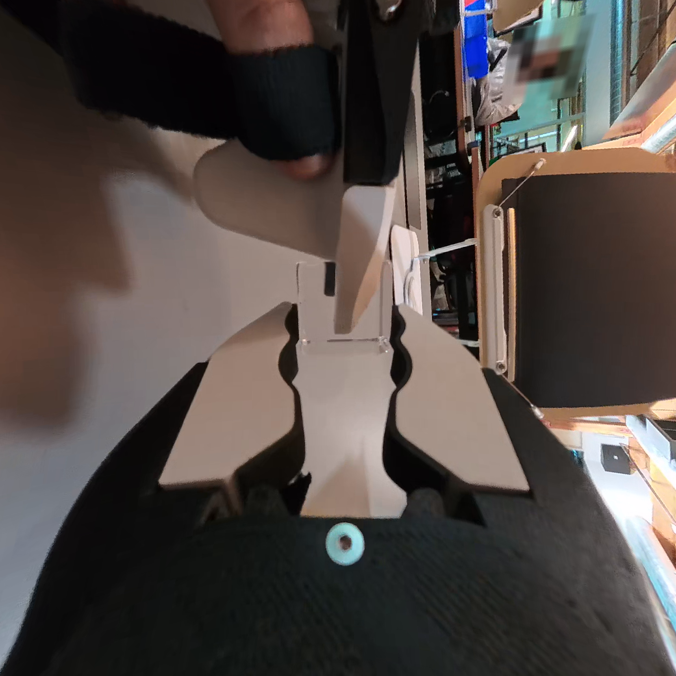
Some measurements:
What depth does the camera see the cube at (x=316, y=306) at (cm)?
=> 12.3
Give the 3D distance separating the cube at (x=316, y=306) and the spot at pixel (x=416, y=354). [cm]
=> 4.5
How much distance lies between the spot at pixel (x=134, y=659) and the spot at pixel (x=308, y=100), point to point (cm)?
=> 10.4
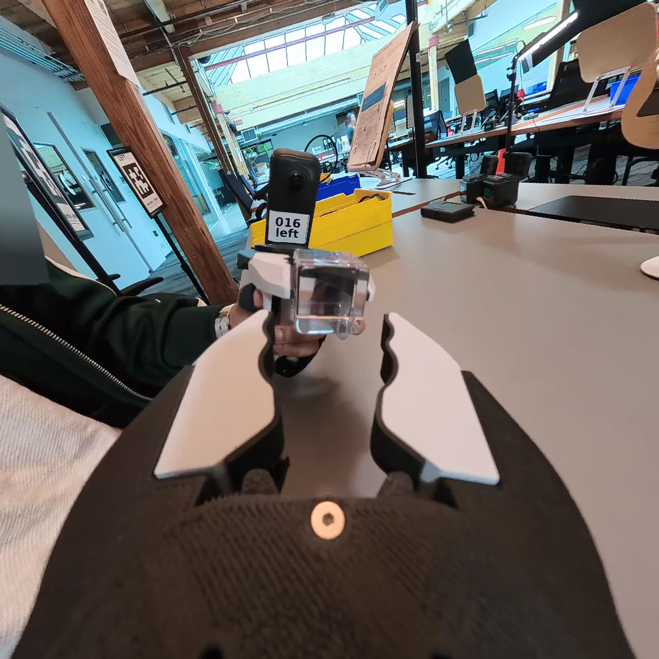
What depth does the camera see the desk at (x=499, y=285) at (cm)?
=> 35.4
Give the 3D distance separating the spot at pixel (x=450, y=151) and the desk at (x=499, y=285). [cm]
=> 301.5
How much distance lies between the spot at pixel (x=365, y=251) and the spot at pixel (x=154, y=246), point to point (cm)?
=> 556.9
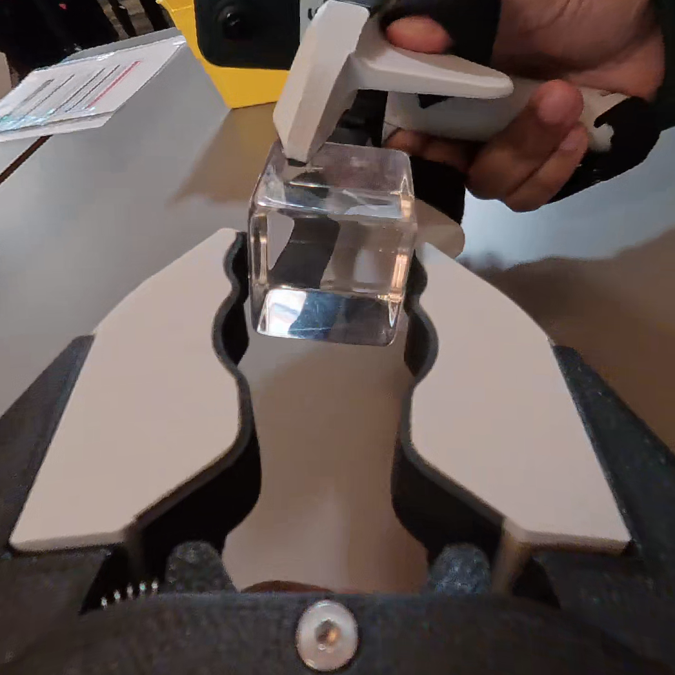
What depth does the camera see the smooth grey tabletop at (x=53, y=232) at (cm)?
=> 40.5
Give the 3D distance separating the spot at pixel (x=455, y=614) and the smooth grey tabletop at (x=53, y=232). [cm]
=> 43.7
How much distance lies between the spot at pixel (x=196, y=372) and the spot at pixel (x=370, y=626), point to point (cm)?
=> 4.8
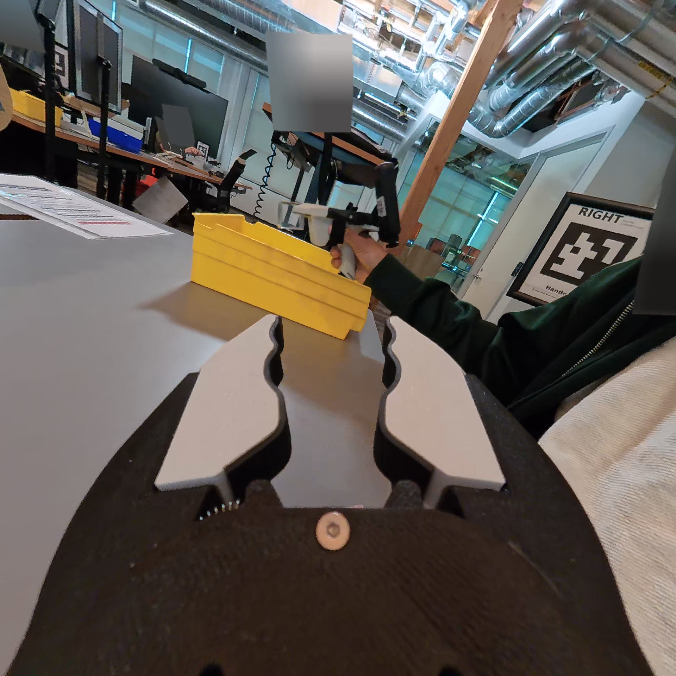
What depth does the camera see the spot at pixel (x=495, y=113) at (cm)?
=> 329.9
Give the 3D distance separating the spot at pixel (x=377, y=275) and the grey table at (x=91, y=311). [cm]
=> 38.1
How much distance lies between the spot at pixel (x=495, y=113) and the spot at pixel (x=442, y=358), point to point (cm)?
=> 450.8
